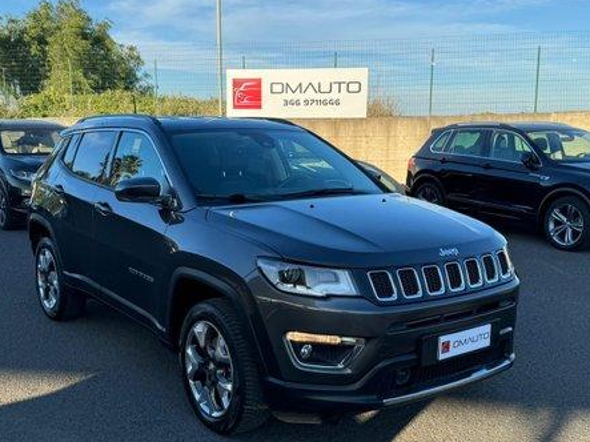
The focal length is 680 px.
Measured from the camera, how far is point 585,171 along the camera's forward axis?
905 centimetres

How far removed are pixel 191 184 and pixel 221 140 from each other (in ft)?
1.99

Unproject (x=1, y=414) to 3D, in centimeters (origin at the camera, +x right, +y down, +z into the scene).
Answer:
(-177, 117, 405)

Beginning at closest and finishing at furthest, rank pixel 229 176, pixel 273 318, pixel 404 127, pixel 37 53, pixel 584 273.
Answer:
1. pixel 273 318
2. pixel 229 176
3. pixel 584 273
4. pixel 404 127
5. pixel 37 53

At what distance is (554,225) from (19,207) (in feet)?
26.8

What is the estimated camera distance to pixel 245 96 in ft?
57.7

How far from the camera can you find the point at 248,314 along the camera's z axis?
3.38m

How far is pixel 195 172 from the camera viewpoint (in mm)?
4199

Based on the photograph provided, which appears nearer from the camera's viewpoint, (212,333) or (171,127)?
(212,333)

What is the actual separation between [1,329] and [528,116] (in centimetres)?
1290

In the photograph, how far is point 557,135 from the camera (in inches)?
392

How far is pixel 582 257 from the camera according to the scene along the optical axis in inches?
345

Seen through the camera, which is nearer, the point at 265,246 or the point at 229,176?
the point at 265,246

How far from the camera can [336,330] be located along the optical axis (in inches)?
125

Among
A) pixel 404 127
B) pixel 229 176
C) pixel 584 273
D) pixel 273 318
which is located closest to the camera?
pixel 273 318

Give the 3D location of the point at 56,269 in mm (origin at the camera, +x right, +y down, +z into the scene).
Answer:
(-2032, 415, 5752)

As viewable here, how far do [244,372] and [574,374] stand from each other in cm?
252

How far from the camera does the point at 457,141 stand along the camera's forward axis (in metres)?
10.9

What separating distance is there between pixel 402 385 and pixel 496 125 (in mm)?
7818

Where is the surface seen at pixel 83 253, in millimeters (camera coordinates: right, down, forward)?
(-1622, 251, 5176)

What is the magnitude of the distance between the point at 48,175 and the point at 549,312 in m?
4.67

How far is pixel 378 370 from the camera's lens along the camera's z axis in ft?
10.5

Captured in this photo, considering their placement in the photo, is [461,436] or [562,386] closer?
[461,436]
